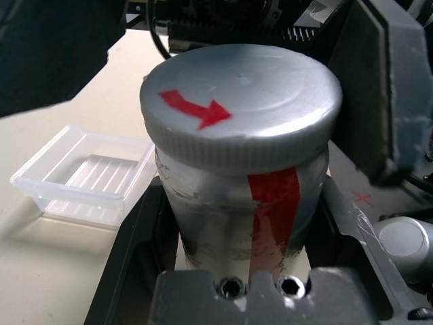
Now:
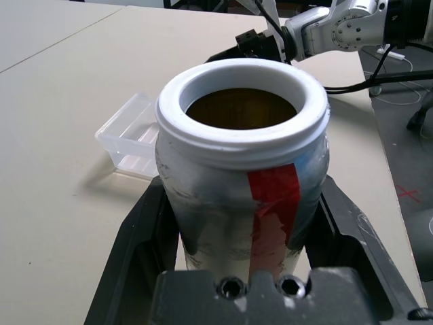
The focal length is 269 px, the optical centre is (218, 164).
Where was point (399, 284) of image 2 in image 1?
on the gripper
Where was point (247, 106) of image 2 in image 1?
moved
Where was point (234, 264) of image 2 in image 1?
on the gripper
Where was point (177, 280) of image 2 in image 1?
on the gripper
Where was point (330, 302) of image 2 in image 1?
on the gripper
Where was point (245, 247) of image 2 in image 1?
on the gripper
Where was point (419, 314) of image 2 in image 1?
on the gripper
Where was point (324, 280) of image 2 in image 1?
on the gripper
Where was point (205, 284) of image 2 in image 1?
on the gripper
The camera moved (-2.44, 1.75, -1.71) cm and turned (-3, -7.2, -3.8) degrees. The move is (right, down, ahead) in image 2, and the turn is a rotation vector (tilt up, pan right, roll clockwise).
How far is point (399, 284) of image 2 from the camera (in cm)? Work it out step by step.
Same point in image 1: it moves with the camera, so can't triangulate
Depth ≈ 6.3 cm
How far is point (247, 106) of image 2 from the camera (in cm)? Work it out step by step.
Same point in image 1: it moved, so can't triangulate
Depth ≈ 9.5 cm
